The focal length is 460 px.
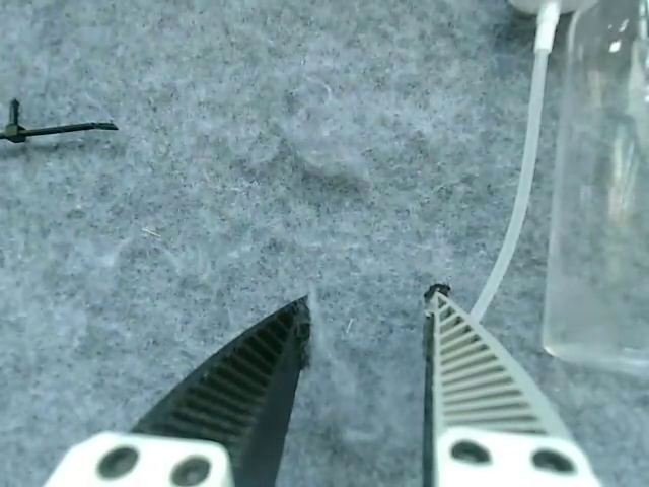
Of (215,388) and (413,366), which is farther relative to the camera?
(413,366)

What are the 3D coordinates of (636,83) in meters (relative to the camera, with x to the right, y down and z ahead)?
(0.086, -0.043, 0.125)

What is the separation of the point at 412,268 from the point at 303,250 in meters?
0.032

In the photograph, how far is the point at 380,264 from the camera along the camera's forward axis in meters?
0.131

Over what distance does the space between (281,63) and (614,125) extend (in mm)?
95

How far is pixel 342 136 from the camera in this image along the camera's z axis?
134 mm

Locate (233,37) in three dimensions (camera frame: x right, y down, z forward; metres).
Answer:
(-0.027, -0.063, 0.141)

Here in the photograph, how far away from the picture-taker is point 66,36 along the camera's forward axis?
14.9 cm

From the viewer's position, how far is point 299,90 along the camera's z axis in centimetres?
13.7

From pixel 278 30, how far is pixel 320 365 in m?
0.100

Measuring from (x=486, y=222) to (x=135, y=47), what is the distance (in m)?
0.120

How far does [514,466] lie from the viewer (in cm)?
7.3

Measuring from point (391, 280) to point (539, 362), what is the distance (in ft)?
0.147

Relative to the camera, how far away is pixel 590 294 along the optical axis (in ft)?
0.403

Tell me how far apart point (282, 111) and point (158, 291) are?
6.6cm

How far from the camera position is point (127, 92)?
0.474ft

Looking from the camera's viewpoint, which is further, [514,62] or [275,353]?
[514,62]

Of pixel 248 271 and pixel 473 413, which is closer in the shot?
pixel 473 413

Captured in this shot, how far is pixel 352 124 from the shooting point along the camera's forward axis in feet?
0.440

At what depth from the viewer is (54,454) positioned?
0.140 m

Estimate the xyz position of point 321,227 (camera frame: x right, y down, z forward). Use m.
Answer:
(0.000, -0.004, 0.133)
